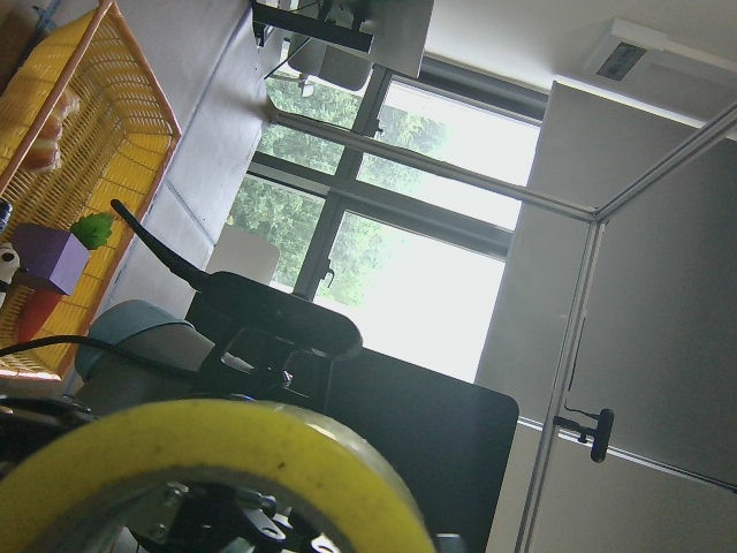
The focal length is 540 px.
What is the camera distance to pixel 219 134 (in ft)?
3.74

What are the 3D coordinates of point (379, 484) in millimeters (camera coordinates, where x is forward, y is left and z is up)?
(115, -2, -44)

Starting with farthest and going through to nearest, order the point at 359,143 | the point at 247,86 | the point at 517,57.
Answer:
the point at 517,57
the point at 359,143
the point at 247,86

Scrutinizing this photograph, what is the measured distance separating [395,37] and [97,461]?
1319 millimetres

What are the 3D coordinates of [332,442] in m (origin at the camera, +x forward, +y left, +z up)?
(0.117, 0.008, -0.036)

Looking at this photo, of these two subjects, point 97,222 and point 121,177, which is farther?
point 121,177

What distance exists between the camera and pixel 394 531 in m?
0.11

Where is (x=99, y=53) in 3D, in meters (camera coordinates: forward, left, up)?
(0.625, 0.315, 0.265)

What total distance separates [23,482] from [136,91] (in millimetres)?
695

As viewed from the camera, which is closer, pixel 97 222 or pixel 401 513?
pixel 401 513

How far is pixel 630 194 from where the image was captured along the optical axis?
125.4 centimetres

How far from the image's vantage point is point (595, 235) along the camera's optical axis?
137.0 cm

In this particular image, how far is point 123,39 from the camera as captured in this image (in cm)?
60.5

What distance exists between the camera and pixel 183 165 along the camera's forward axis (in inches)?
40.07

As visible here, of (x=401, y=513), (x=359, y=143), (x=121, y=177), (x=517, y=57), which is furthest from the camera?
(x=517, y=57)

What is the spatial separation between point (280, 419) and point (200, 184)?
43.03 inches

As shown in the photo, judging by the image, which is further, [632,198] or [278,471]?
[632,198]

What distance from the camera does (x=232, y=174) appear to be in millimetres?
1307

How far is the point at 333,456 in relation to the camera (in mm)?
116

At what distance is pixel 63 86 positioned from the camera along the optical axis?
0.52 metres

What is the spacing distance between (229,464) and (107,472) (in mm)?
27

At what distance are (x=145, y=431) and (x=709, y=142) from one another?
118.4 centimetres

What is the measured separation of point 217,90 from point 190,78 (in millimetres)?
134
